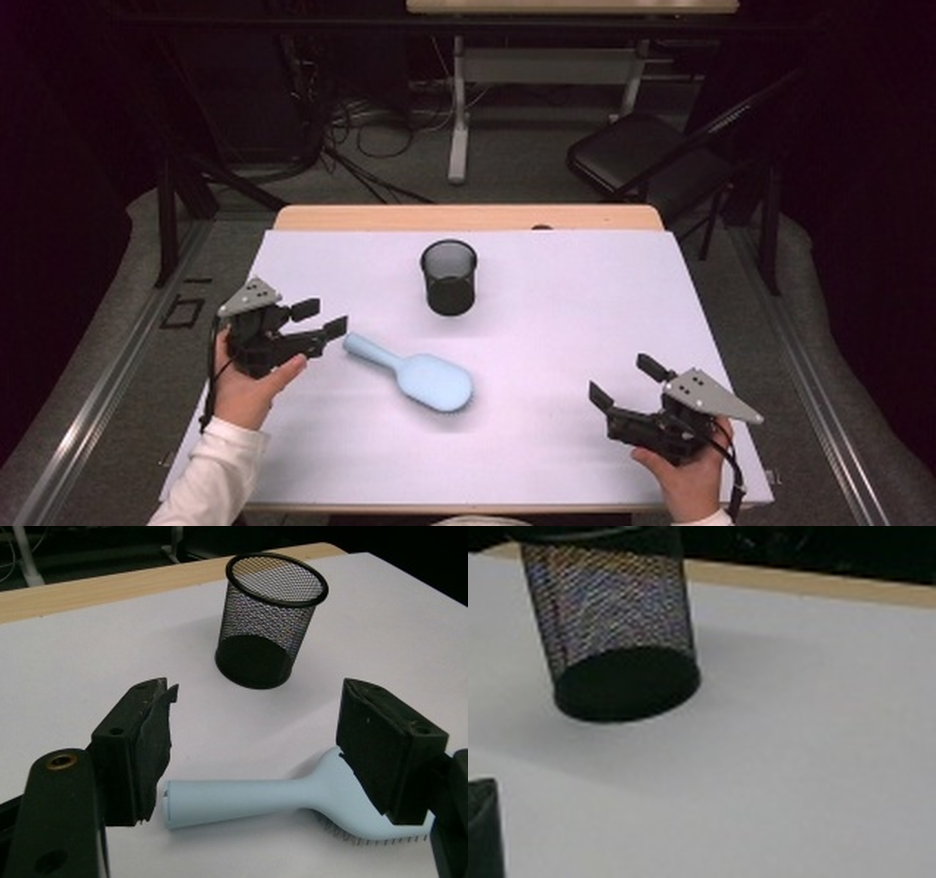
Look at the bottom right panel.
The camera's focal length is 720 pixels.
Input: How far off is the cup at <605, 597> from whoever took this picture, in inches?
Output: 13.7 inches.
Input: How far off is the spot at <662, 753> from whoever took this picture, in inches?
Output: 13.7 inches.
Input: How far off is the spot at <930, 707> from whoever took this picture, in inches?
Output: 14.2 inches.
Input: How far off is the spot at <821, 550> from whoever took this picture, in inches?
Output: 78.7 inches.
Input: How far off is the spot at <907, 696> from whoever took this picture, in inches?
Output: 14.5 inches.
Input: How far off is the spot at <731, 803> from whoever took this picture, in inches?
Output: 12.1 inches.
